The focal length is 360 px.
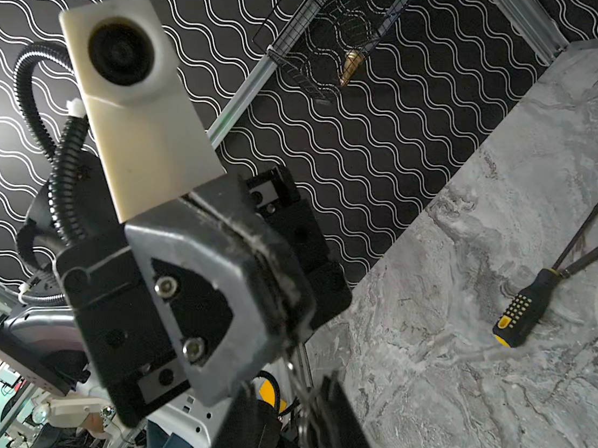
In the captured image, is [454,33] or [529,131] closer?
[529,131]

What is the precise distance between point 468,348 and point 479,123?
45.6cm

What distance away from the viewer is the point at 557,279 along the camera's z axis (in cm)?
41.2

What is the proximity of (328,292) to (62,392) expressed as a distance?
0.405 meters

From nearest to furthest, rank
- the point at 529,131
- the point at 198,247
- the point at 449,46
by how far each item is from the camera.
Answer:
1. the point at 198,247
2. the point at 529,131
3. the point at 449,46

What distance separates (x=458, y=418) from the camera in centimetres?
42.3

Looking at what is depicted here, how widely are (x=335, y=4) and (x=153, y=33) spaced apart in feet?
1.928

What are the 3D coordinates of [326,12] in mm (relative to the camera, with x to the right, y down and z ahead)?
(48, -355, 621)

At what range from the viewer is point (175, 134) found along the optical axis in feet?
0.456

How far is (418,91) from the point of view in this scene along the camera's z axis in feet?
2.270

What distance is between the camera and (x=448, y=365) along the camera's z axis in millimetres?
468

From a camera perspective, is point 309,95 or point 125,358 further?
point 309,95

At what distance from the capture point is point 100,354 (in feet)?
0.423

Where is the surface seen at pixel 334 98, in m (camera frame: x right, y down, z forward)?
(0.065, -0.225, 0.672)

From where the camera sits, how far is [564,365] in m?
0.368

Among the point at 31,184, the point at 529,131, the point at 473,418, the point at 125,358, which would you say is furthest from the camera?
the point at 31,184

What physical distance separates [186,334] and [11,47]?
2.276 feet

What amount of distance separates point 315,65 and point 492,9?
353 millimetres

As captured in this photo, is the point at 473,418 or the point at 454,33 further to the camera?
the point at 454,33

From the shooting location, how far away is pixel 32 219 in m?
0.191

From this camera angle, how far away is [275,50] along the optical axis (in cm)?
60.2

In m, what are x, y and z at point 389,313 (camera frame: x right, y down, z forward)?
(0.145, 0.134, 0.608)

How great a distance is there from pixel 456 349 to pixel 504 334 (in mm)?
81
